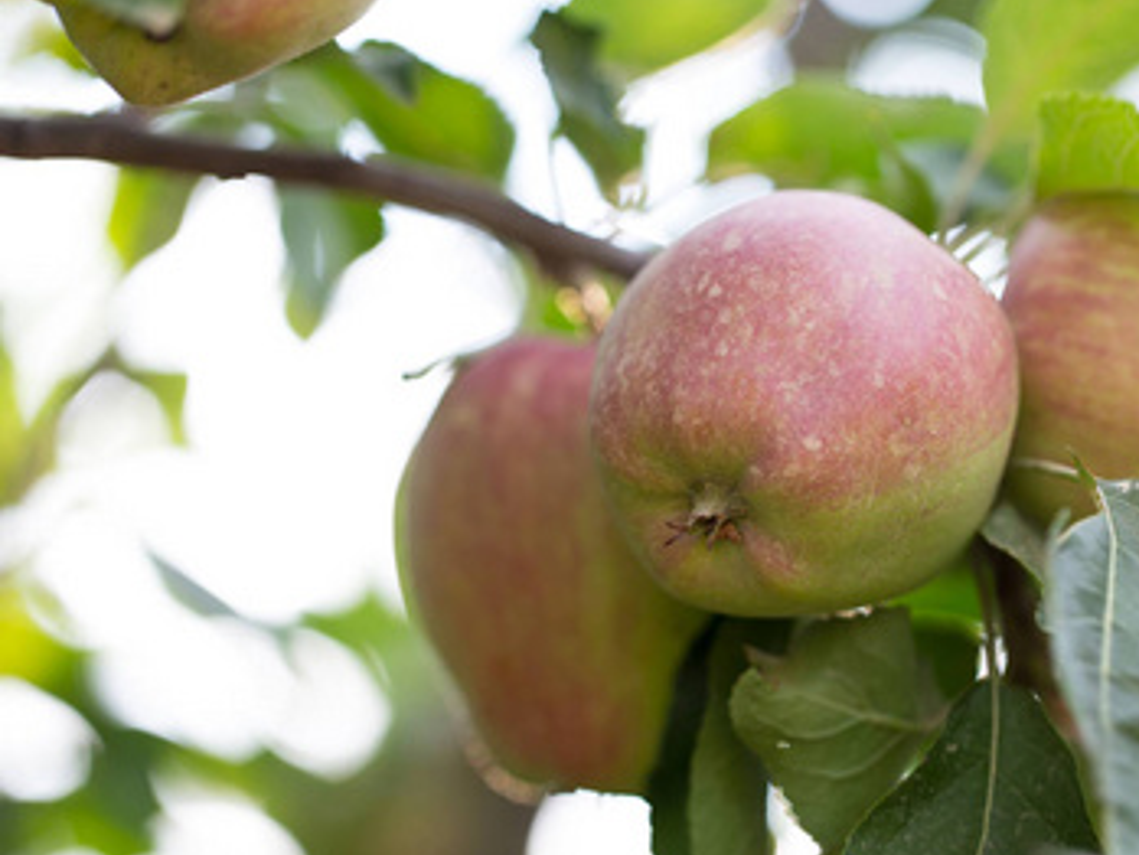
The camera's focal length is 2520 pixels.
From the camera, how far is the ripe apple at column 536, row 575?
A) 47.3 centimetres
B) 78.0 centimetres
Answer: A
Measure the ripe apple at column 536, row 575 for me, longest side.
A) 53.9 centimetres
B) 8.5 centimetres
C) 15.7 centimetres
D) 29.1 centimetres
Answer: B
